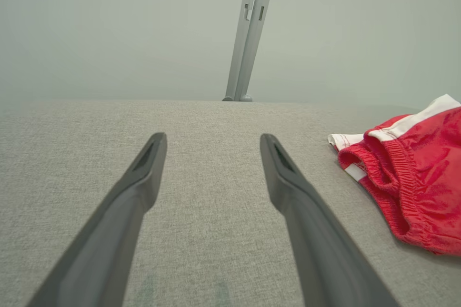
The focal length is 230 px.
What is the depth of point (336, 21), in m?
0.666
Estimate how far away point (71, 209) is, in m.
0.189
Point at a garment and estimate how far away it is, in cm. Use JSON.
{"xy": [428, 188], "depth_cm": 21.2}
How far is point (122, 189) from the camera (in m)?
0.072
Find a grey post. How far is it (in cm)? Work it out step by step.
Pixel: (249, 31)
Opposite edges: (237, 29), (261, 34)
Size in the image = sqrt((261 - 237)^2 + (34 - 29)^2) = 25 px
Physical size: about 7.1 cm
Distance from the camera = focal length * physical size / size in the image = 230 * 7.1 / 25 = 65.3 cm
